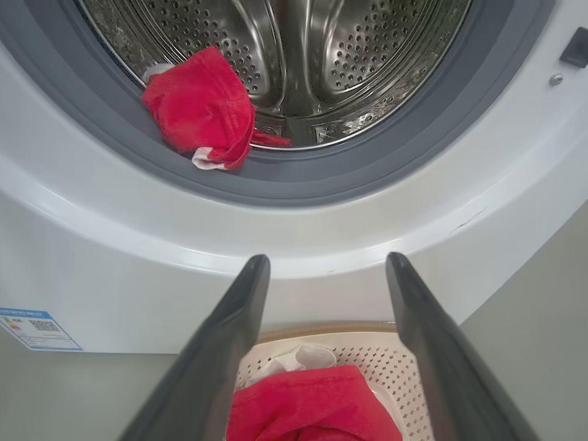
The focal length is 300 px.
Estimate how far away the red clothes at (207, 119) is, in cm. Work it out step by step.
Physical span ≈ 7.6 cm
Endpoints: (173, 147), (246, 89)
Span in pixels = √((246 - 173)² + (147 - 89)²) = 93 px
Depth = focal length × physical span / span in pixels = 300 × 7.6 / 93 = 24.5 cm
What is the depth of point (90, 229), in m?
0.238
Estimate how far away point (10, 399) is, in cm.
35.4
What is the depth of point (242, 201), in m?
0.254
